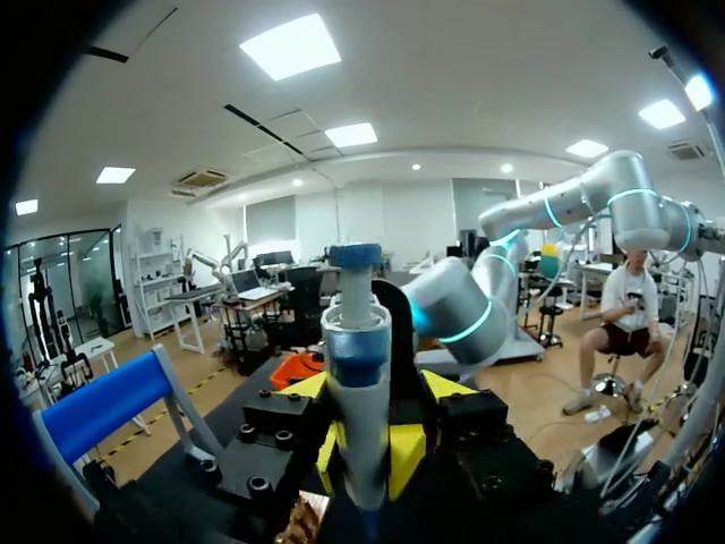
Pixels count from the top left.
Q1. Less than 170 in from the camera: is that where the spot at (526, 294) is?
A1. Yes.

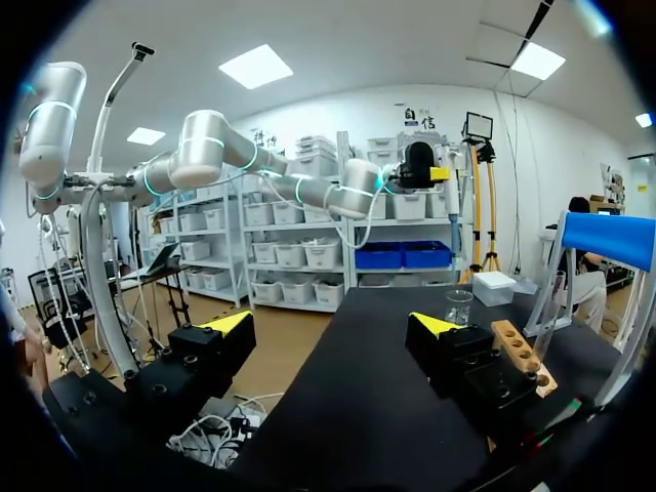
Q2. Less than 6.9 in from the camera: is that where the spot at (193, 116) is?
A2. No.

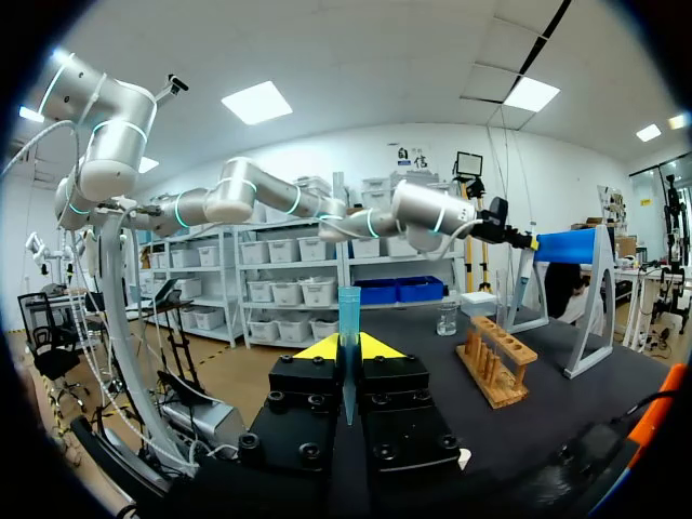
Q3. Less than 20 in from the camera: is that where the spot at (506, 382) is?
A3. Yes.

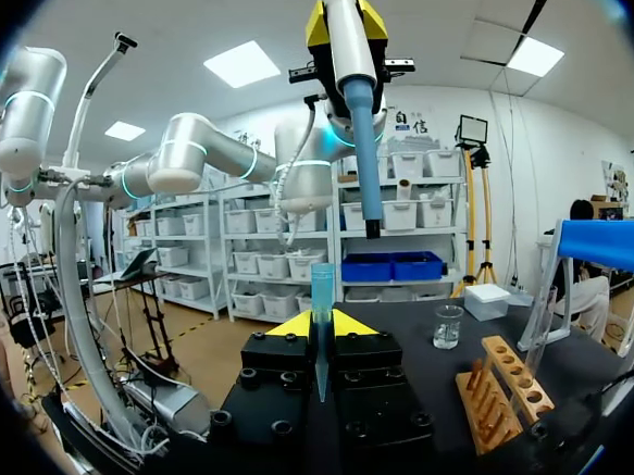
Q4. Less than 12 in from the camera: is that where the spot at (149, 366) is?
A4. No.

